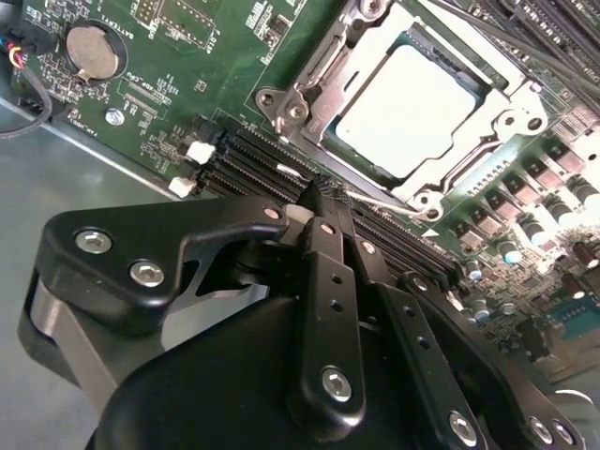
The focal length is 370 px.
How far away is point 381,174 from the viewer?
0.166m

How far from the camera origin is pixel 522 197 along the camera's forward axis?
0.162m

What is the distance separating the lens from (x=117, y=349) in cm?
6.6

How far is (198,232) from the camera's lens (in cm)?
8.8

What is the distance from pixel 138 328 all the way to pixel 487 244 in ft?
0.568

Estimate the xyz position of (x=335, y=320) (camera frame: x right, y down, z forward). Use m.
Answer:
(0.008, 0.020, 0.078)

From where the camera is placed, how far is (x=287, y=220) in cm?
11.5

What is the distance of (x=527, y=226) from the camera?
0.581ft

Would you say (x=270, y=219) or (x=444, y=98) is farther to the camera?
(x=444, y=98)

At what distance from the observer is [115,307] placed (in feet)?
0.216

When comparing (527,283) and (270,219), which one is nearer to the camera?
(270,219)

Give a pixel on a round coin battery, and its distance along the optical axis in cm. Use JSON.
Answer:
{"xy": [95, 49], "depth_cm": 14.2}

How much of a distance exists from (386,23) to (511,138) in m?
0.073

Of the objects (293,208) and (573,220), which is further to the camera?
(573,220)

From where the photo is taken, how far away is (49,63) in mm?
153

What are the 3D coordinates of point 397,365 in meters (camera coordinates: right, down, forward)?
(0.021, 0.030, 0.079)

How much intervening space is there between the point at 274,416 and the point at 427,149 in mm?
125

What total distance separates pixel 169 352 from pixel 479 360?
0.075 metres
